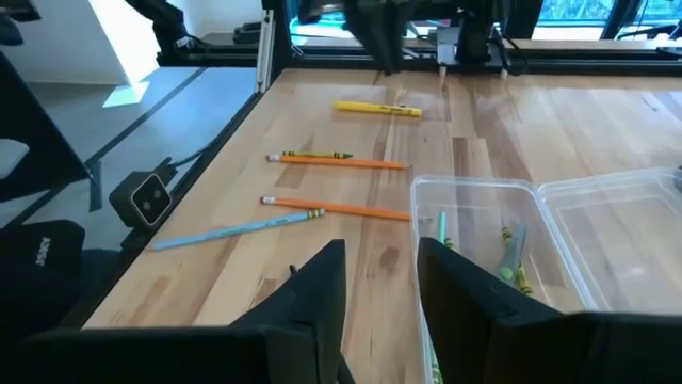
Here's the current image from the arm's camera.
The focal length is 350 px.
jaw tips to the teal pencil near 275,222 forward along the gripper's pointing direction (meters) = 0.236
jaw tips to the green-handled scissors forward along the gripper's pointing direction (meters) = 0.160
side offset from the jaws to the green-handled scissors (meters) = 0.127 to the right
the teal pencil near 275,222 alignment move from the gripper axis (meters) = 0.088 to the left / 0.102 down
